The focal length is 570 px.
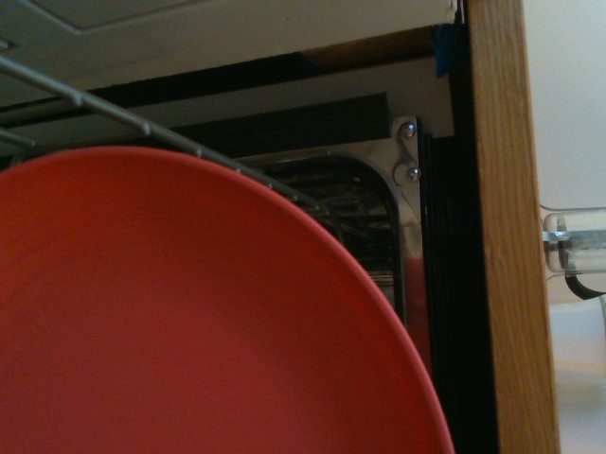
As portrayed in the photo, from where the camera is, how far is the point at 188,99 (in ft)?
1.321

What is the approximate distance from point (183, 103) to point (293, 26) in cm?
13.6

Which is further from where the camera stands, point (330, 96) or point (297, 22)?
point (330, 96)

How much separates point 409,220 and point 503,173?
6.3 cm

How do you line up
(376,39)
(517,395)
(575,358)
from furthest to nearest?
(575,358) > (376,39) > (517,395)

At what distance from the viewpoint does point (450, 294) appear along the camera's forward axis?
0.321m

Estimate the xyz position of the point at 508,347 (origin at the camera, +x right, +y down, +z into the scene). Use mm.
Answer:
(96, 59, 272)

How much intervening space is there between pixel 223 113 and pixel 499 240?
8.10 inches

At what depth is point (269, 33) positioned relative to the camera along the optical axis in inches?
11.90

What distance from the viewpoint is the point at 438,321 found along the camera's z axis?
318mm

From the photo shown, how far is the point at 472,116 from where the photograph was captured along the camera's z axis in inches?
11.65

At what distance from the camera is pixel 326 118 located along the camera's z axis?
0.348m

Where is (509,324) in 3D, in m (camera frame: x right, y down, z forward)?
(0.097, 0.049, 0.274)

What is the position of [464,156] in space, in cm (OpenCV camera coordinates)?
(9.0, -3.7, 32.3)

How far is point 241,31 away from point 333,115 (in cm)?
7.7

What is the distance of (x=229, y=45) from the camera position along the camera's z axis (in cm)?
31.4

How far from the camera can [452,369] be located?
0.316 m

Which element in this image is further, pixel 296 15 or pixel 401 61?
pixel 401 61

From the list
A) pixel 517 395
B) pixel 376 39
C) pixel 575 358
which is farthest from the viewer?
pixel 575 358

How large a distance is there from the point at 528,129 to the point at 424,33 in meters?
0.081

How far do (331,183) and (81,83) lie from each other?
16.8 cm

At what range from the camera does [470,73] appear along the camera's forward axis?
0.982 ft

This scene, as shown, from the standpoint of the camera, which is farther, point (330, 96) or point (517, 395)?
point (330, 96)
